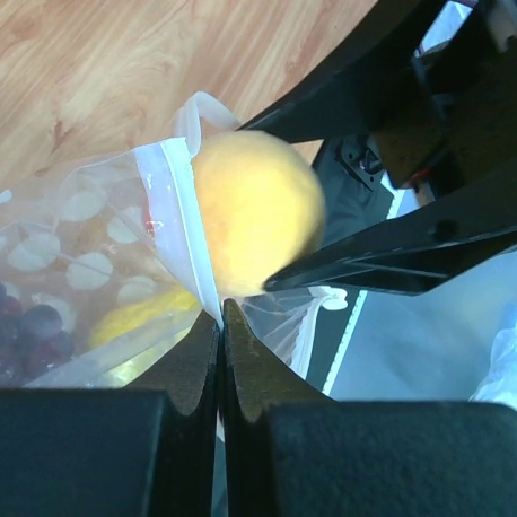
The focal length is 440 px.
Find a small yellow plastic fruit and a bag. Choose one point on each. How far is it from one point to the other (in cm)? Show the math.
Small yellow plastic fruit: pixel (260, 195), depth ≈ 18.1 cm
Bag: pixel (77, 279), depth ≈ 31.1 cm
Difference in the image plane ≈ 12.6 cm
Depth difference = 31.1 − 18.1 = 13.0 cm
Total distance = √(difference in the image plane² + depth difference²) = √(12.6² + 13.0²) = 18.1 cm
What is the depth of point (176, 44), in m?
0.368
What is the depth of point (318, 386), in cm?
43.5
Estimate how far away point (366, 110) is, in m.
0.221
